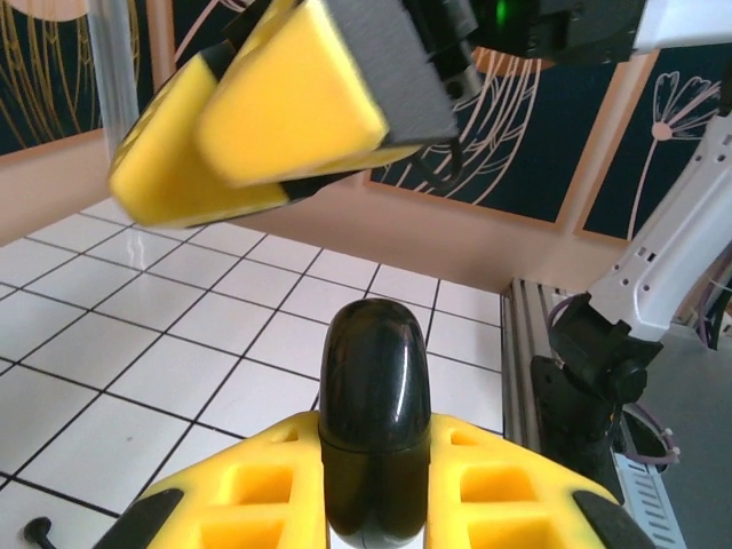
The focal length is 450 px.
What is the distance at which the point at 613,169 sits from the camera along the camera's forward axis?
663 millimetres

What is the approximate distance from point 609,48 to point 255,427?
406 mm

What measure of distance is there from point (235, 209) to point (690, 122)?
0.700 m

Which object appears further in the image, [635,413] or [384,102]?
[635,413]

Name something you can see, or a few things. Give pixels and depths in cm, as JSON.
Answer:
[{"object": "case", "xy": [375, 400], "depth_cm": 7.4}, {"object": "short stem", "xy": [39, 531], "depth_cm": 32.4}]

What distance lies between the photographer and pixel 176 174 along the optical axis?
0.134 meters

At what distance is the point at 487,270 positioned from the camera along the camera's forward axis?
78.4 centimetres

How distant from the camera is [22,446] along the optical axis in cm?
38.3

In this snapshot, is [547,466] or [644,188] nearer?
[547,466]

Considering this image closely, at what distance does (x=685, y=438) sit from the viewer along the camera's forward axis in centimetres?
51.4

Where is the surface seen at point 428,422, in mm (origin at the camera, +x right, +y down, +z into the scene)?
(11, 25, 78)

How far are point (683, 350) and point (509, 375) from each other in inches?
12.50

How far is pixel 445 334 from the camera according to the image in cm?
61.1

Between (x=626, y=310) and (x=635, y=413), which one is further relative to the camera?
(x=635, y=413)

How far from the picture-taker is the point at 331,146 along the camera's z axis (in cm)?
10.0

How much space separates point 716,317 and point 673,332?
0.062 metres

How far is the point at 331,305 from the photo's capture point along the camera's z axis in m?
0.628

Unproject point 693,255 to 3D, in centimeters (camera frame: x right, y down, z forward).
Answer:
(27.2, -1.8, 36.9)
